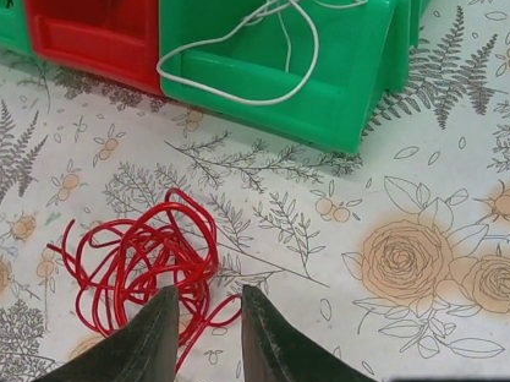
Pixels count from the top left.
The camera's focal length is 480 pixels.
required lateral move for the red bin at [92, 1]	Left.
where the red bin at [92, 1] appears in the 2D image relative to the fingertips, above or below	Above.
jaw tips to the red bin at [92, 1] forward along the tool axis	10.7 inches.
